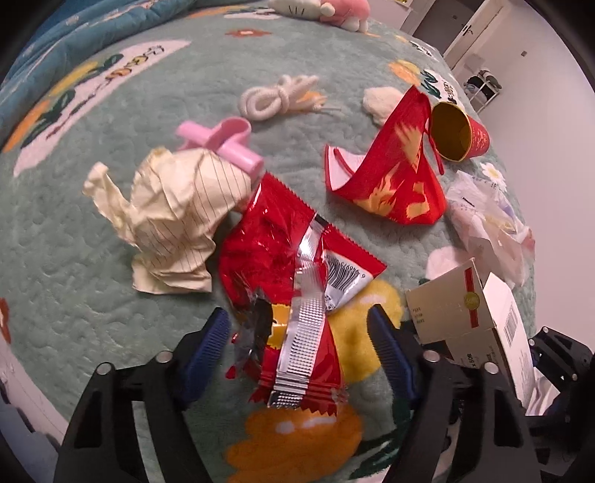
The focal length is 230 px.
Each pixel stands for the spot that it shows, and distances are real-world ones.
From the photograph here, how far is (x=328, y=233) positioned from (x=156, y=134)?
0.165 metres

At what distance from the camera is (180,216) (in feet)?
0.266

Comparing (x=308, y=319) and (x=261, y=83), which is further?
(x=261, y=83)

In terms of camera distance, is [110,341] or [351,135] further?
[351,135]

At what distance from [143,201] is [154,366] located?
0.216 ft

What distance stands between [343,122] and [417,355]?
0.214 m

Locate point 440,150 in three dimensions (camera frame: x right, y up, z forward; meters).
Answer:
(0.177, 0.131, 0.220)

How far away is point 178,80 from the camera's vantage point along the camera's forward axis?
0.180 meters

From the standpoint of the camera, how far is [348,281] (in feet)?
0.395

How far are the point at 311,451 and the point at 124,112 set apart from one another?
1.083 feet

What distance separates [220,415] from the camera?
0.105 m

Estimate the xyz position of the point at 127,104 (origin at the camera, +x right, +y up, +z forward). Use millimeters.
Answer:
(-181, 162, 153)

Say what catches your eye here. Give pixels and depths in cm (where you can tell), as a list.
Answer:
- coiled white cord (275, 97)
- red foil snack wrapper (297, 268)
- pink plastic clip (222, 143): 13.6 cm

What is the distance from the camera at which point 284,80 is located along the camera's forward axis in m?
0.162

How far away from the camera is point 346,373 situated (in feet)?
0.415

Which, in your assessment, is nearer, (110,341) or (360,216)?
(110,341)

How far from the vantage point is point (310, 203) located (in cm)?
15.7

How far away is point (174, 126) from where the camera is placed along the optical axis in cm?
15.5
